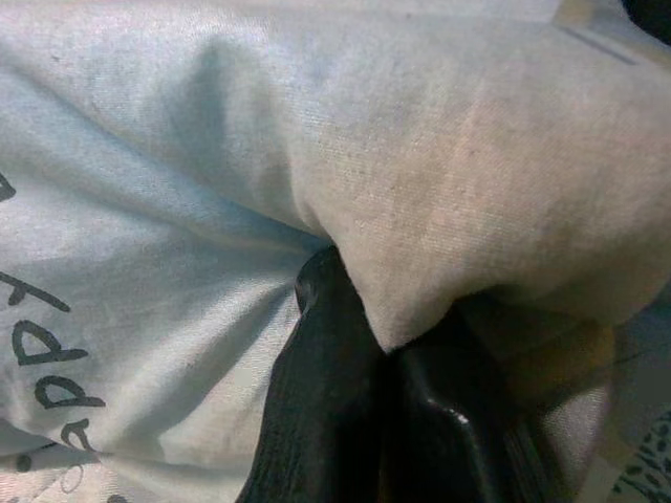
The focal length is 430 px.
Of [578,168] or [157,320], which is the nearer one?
[578,168]

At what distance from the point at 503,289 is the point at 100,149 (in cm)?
7.3

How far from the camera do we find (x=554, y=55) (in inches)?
2.30

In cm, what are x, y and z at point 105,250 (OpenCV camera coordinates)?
(-4.8, 0.0, 8.9)

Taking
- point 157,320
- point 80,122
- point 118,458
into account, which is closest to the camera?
point 80,122

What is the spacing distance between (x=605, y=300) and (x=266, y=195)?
5.7 centimetres

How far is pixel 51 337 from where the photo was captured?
9.9 cm

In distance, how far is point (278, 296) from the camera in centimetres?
9.5

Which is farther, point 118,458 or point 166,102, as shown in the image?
point 118,458

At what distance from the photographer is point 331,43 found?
0.197 feet

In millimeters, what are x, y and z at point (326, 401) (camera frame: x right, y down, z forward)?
(-1, 20, 55)

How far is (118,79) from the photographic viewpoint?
66 mm

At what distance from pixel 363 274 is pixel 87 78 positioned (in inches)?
2.13

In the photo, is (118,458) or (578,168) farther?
(118,458)

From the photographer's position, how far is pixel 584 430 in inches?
3.10

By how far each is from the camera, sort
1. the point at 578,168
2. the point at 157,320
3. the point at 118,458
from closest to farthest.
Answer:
1. the point at 578,168
2. the point at 157,320
3. the point at 118,458

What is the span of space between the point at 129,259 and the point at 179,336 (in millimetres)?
21

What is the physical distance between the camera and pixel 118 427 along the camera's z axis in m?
0.105

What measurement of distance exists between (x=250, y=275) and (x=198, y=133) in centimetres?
3.7

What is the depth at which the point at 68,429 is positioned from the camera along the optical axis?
0.366 feet

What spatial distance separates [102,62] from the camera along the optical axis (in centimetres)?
6.7

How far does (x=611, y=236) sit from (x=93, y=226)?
0.092m

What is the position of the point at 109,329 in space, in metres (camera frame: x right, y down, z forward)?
(-0.052, 0.018, 0.098)
